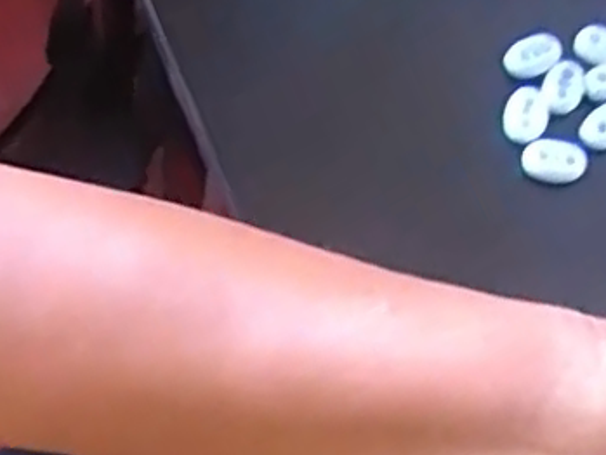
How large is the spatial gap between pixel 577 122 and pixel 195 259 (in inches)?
7.31

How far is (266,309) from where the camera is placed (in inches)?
10.23

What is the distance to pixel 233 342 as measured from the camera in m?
0.26

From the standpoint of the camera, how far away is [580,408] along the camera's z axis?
0.754 ft

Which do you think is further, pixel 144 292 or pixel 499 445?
pixel 144 292

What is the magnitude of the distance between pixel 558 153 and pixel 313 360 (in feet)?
0.55

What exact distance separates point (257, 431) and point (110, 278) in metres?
0.06

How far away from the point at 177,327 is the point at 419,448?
71 millimetres

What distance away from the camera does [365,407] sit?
0.25m

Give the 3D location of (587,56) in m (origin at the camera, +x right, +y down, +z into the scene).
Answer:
(0.113, -0.068, 0.401)

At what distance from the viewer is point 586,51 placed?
40.2 centimetres

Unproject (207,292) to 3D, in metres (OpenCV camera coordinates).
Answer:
(-0.026, 0.018, 0.265)

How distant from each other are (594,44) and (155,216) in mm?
211

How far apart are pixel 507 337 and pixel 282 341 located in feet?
0.19

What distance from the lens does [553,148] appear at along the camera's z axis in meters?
0.38

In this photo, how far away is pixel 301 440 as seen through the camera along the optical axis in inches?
10.43

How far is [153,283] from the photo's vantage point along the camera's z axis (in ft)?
0.88

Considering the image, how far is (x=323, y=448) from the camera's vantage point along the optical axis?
263mm

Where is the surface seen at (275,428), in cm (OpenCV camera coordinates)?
(-0.8, 5.5, 26.5)
